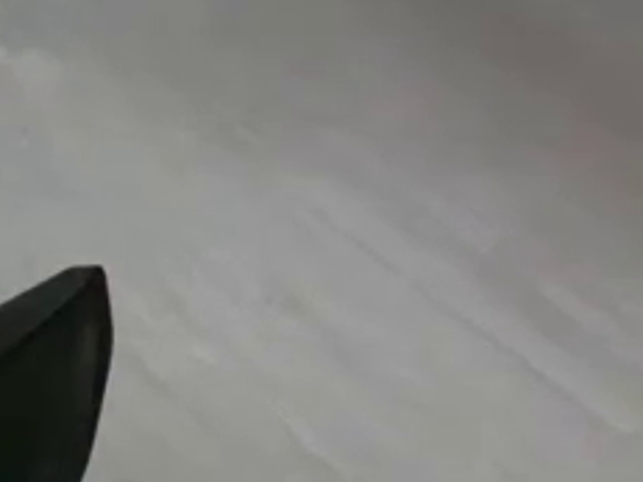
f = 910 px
**Question:** For the log: distance between the point at column 115, row 215 and the point at column 65, row 335 (cm)? A rough figure will do.
**Answer:** 25

**Question:** Which object, the point at column 363, row 405 or the point at column 65, row 335, has more distance to the camera?
**Answer:** point at column 363, row 405

**Question:** Compute the depth of the point at column 310, row 463 in camera coordinates. Answer in cm. A rough figure will do.
**Answer:** 31

**Question:** Find the distance between the point at column 363, row 405 and the point at column 405, row 196. Answer in cm. A rough figure will do.
**Answer:** 8

**Question:** How much distance separates the camera from the point at column 546, row 449 (cm)? A rough figure will do.
**Answer:** 32

**Question:** Quick one: depth of the point at column 405, row 196 (cm)? A rough figure will do.
**Answer:** 34

